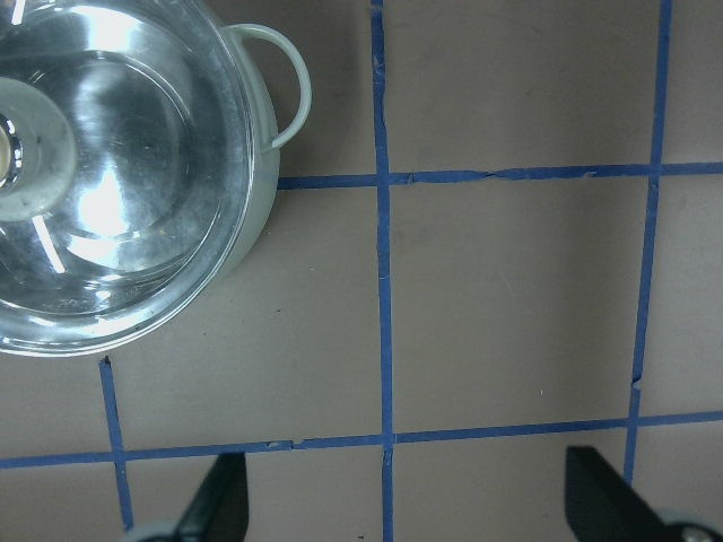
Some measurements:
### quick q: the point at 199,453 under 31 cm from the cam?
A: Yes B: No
B

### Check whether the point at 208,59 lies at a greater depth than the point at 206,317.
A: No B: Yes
A

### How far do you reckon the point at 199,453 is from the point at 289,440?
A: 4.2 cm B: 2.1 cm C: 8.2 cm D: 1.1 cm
C

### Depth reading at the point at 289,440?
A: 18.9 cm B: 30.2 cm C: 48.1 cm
C

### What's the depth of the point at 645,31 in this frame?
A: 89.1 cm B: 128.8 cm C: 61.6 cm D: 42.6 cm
D

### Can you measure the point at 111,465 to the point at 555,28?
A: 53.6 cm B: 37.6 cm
A

